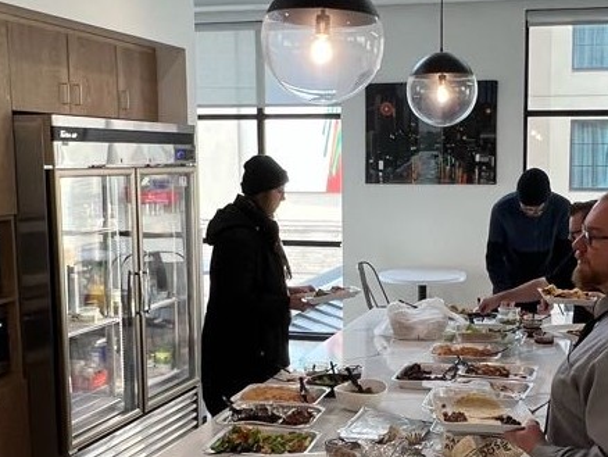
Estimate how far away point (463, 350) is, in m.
3.381
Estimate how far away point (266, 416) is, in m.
2.467
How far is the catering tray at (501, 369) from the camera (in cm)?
308.4
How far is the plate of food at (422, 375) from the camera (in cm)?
299.0
